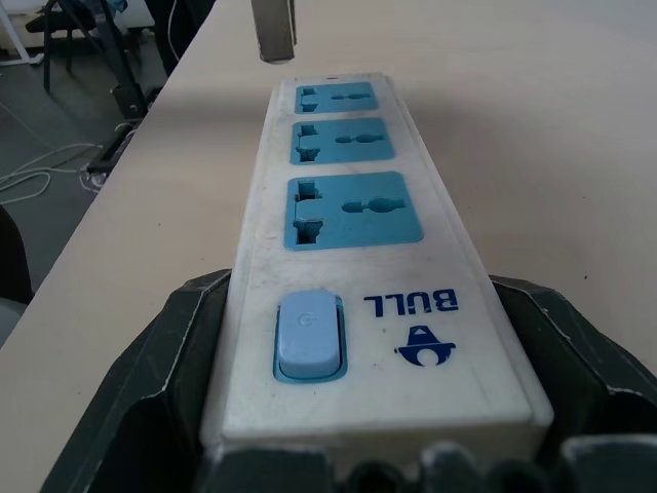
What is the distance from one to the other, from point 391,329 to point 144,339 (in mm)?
42

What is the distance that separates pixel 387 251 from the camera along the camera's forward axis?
8.6 centimetres

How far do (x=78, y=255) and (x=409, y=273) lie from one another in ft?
0.440

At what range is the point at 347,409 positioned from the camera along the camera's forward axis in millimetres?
62

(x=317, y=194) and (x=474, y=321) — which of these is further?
(x=317, y=194)

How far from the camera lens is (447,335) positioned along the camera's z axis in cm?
6.9

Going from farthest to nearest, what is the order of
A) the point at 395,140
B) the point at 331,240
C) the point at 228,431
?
1. the point at 395,140
2. the point at 331,240
3. the point at 228,431

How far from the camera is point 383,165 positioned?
116 millimetres

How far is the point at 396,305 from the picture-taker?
7.4 centimetres

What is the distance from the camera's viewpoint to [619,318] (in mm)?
121

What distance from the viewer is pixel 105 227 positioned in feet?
0.548

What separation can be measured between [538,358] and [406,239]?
1.36 inches

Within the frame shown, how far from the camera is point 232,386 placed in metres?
0.065

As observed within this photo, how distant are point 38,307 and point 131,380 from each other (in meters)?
0.101

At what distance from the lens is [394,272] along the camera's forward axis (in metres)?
0.081

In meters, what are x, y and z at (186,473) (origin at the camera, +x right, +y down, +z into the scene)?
(-0.021, 0.035, 0.061)

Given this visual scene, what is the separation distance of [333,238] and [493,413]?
0.047 m

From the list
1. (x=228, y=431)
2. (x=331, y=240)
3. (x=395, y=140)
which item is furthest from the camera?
(x=395, y=140)

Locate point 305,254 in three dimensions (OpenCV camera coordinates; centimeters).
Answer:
(-0.4, 0.2, 8.8)

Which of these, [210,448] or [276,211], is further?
[276,211]

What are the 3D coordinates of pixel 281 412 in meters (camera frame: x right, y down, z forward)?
(-0.006, 0.025, 0.062)

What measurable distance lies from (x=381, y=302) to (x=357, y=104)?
0.329ft

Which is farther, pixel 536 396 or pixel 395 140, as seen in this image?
pixel 395 140
